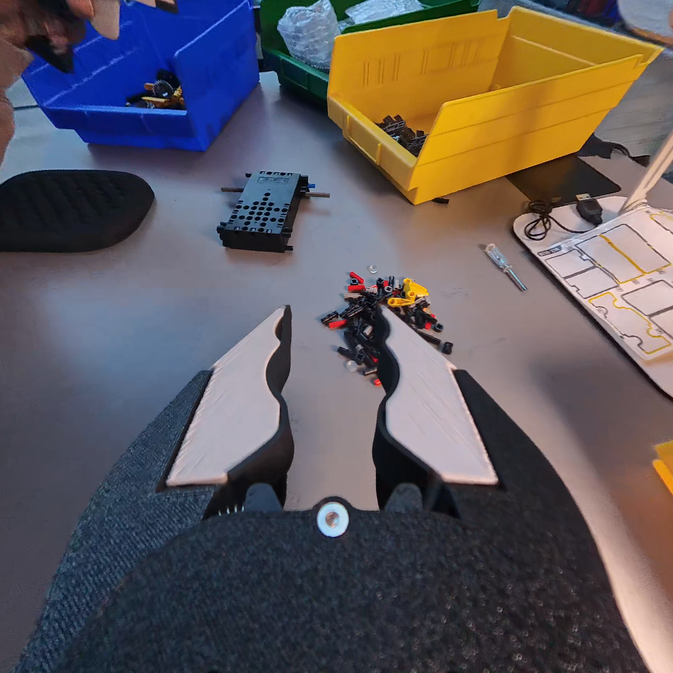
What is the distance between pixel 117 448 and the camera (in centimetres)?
19.3

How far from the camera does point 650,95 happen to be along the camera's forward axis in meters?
2.069

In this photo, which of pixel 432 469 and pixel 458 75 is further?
pixel 458 75

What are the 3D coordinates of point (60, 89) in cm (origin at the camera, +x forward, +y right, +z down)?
(37.9, -37.0, -33.1)

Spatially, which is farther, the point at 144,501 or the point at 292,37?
the point at 292,37

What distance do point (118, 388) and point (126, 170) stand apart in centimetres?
32.7

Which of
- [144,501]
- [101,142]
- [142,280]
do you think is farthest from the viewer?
[101,142]

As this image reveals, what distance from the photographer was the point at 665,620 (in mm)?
145

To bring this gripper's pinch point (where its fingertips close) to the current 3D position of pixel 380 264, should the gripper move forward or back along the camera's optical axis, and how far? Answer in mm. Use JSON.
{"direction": "forward", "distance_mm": 128}

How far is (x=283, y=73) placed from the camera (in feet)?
1.530

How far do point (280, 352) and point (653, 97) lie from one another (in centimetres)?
348.8

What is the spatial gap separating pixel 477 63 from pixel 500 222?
30.3 centimetres

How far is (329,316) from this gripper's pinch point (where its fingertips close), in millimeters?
90

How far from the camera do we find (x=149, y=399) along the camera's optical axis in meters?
0.211

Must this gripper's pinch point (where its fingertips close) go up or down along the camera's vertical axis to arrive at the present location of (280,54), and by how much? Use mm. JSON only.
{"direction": "up", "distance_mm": 441}

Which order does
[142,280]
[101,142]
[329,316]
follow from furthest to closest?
[101,142] > [142,280] > [329,316]

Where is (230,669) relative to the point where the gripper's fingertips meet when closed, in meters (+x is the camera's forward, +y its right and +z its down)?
(-0.116, -0.014, 0.058)

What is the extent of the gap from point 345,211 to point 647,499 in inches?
13.33

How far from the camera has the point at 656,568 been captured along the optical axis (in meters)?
0.156

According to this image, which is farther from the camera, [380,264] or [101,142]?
[101,142]

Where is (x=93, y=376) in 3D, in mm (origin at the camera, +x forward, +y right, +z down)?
(221, -190, 31)

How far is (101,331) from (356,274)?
229 mm

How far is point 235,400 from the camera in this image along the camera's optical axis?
0.266 feet

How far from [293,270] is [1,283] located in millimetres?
282

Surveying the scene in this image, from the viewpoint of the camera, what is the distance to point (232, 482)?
0.204 ft

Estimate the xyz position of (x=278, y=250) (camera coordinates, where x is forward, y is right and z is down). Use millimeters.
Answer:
(289, -60, -88)

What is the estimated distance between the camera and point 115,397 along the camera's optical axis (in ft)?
0.695
